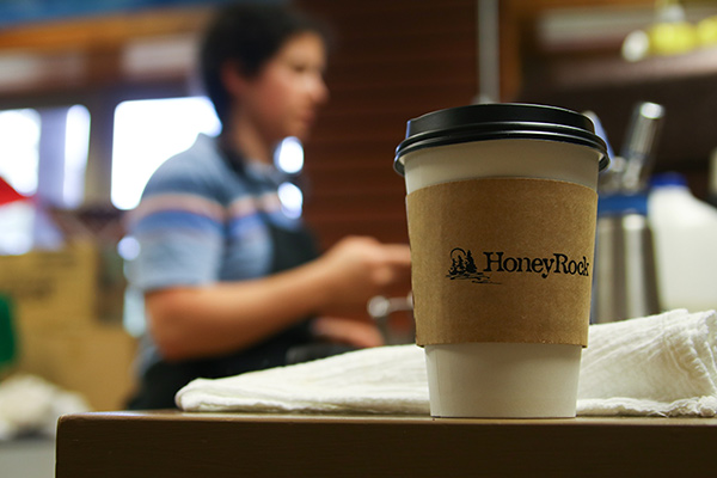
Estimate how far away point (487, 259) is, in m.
0.394
